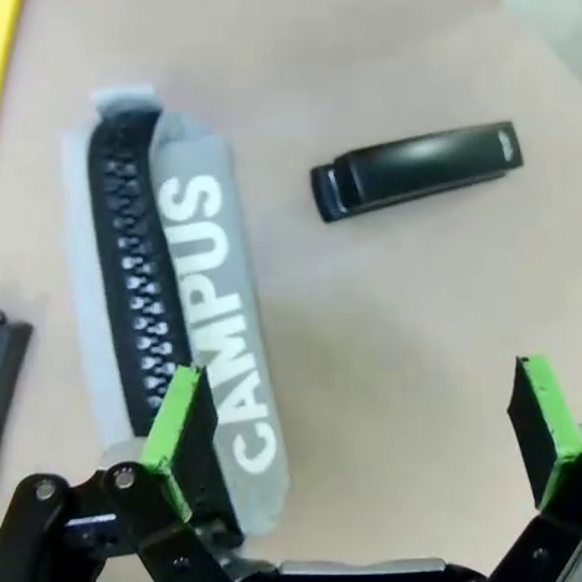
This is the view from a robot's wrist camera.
Locate a grey pouch with one point.
Answer: (x=177, y=302)
Would you say the small stapler located at (x=418, y=171) is wider than 2 centimetres? Return a boolean.
Answer: true
